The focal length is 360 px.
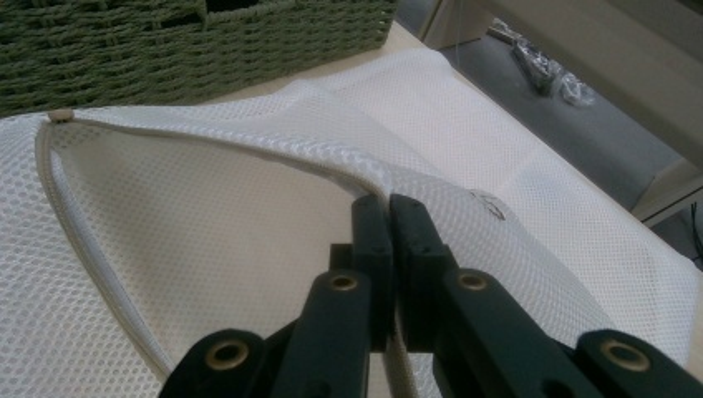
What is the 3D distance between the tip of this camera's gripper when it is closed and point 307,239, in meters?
0.149

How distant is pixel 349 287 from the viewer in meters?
0.069

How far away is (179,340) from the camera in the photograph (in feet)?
0.663

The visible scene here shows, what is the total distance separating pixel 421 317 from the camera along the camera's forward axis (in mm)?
78

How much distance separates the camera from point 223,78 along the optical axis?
1.030 ft

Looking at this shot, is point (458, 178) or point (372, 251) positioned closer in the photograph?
point (372, 251)

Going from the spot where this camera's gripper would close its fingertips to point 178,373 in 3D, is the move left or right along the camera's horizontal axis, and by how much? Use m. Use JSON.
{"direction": "left", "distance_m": 0.034}

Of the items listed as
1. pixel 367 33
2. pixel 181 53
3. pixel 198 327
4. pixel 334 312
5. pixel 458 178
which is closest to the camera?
pixel 334 312

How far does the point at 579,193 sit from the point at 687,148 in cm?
113.0

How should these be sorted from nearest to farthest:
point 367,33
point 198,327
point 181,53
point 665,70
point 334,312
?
point 334,312 → point 198,327 → point 181,53 → point 367,33 → point 665,70

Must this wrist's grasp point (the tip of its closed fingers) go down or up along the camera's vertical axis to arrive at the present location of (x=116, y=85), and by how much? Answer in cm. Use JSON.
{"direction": "up", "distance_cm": 8.9}

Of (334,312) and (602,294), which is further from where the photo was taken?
(602,294)

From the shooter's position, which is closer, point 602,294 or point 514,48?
point 602,294

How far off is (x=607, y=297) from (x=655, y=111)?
4.069ft

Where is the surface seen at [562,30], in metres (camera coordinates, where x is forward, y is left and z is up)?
(1.375, -0.815, 0.646)

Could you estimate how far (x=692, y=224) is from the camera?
1631 mm

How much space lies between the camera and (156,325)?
202 mm

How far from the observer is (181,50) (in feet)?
0.893

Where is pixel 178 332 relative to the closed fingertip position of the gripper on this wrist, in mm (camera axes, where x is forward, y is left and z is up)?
(92, 107, -70)

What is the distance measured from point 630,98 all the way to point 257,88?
140.7cm

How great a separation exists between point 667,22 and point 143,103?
4.808ft

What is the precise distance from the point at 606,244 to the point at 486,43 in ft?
7.506

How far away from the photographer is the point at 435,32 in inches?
77.63

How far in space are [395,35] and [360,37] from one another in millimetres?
90

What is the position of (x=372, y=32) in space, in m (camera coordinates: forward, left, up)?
(0.406, -0.024, 0.188)

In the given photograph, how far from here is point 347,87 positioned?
0.375 m

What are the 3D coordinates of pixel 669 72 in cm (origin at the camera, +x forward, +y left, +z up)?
(112.3, -99.7, 39.7)
